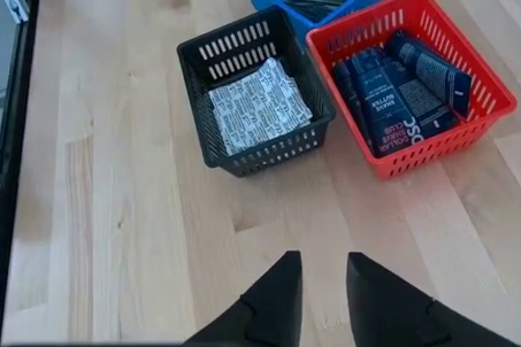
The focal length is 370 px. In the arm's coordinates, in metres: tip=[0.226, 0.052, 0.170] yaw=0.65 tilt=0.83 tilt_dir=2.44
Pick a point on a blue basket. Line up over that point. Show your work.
Blue basket: at (298, 24)
Where the gripper would land: (365, 337)
Offset right in the picture ≈ -0.038 m
Offset up in the picture ≈ 0.277 m
Picture right, in the arm's axes = (cos(yaw), sin(yaw)) = (cos(0.65), sin(0.65)) = (0.796, 0.605)
Picture up, in the arm's axes = (-sin(yaw), cos(yaw)) = (-0.605, 0.796)
Move = offset right * picture right + offset up * picture up = -0.038 * (0.796, 0.605) + 0.277 * (-0.605, 0.796) = (-0.198, 0.198) m
New position = tip + move = (0.226, 0.052) + (-0.198, 0.198) = (0.028, 0.250) m
Distance to move = sqrt((-0.198)^2 + 0.198^2) = 0.280 m
Lined up before moving (within 0.02 m)? 0.280 >= 0.02, so no
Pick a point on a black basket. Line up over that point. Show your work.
Black basket: at (223, 55)
Where the gripper would land: (365, 337)
Offset right in the picture ≈ -0.121 m
Offset up in the picture ≈ 0.274 m
Picture right, in the arm's axes = (cos(yaw), sin(yaw)) = (cos(0.65), sin(0.65)) = (0.796, 0.605)
Picture up, in the arm's axes = (-sin(yaw), cos(yaw)) = (-0.605, 0.796)
Move = offset right * picture right + offset up * picture up = -0.121 * (0.796, 0.605) + 0.274 * (-0.605, 0.796) = (-0.262, 0.145) m
New position = tip + move = (0.226, 0.052) + (-0.262, 0.145) = (-0.036, 0.197) m
Distance to move = sqrt((-0.262)^2 + 0.145^2) = 0.299 m
Lined up before moving (within 0.02 m)? 0.299 >= 0.02, so no
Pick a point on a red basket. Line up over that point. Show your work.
Red basket: at (357, 32)
Where the gripper would land: (365, 337)
Offset right in the picture ≈ 0.015 m, after correcting for the viewing angle (in raw pixels, the point is left of the landing spot)
Offset up in the picture ≈ 0.261 m
Picture right, in the arm's axes = (cos(yaw), sin(yaw)) = (cos(0.65), sin(0.65)) = (0.796, 0.605)
Picture up, in the arm's axes = (-sin(yaw), cos(yaw)) = (-0.605, 0.796)
Move = offset right * picture right + offset up * picture up = 0.015 * (0.796, 0.605) + 0.261 * (-0.605, 0.796) = (-0.146, 0.217) m
New position = tip + move = (0.226, 0.052) + (-0.146, 0.217) = (0.080, 0.269) m
Distance to move = sqrt((-0.146)^2 + 0.217^2) = 0.262 m
Lined up before moving (within 0.02 m)? 0.262 >= 0.02, so no
